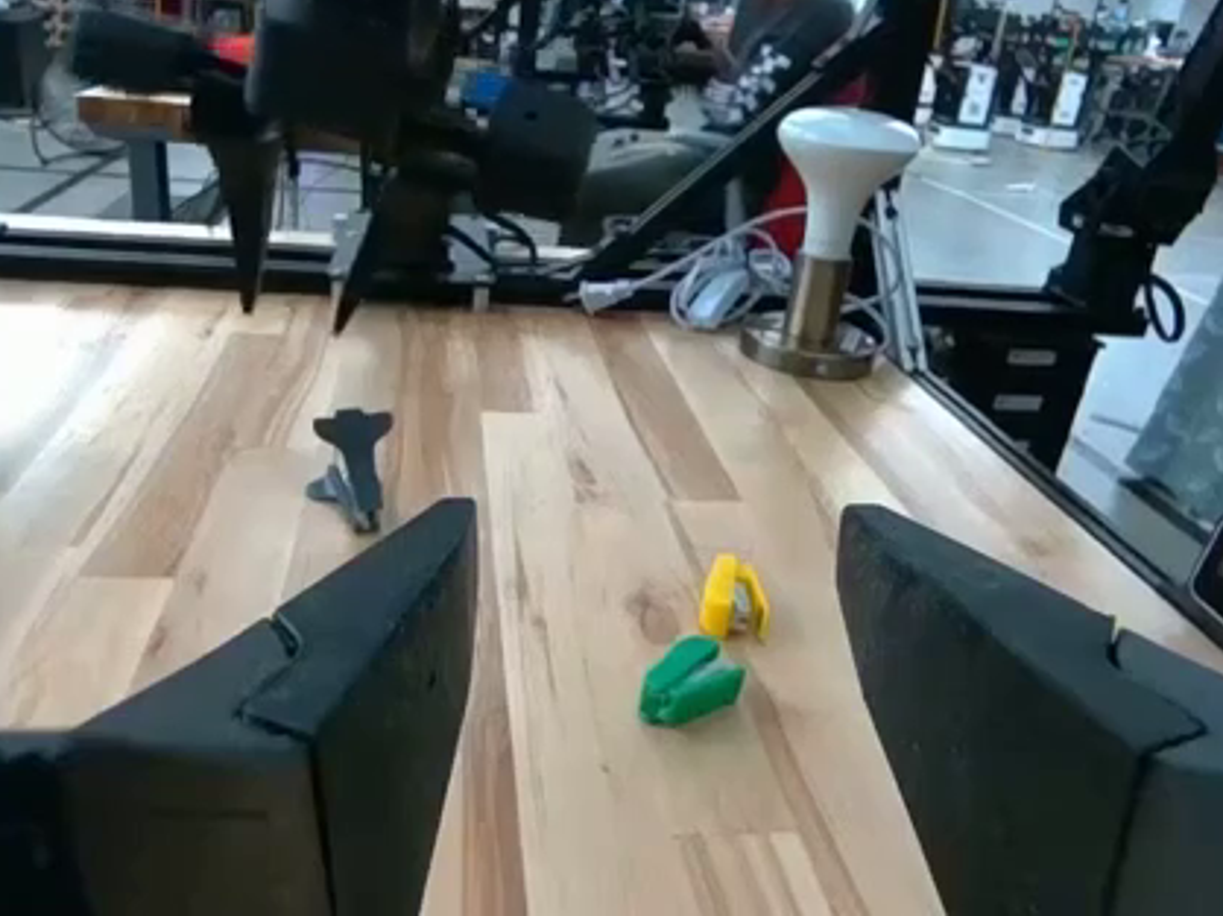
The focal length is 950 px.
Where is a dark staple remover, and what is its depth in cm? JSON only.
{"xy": [352, 460], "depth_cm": 43.3}
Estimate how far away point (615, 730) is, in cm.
33.1
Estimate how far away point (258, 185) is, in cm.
35.8
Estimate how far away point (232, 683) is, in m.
0.065
